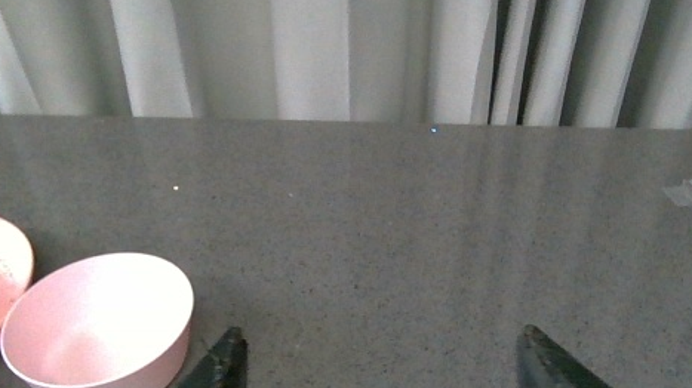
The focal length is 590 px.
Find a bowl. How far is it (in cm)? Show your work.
Pixel: (94, 336)
Opposite edges: (2, 334), (188, 334)
Apparent size = 188 − 2 = 186 px
Physical size ≈ 11.8 cm
Depth = focal length × physical size ÷ apparent size = 590 × 11.8 ÷ 186 = 37.4 cm
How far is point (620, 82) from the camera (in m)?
0.656
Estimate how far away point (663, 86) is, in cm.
67.0
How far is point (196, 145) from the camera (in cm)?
66.4
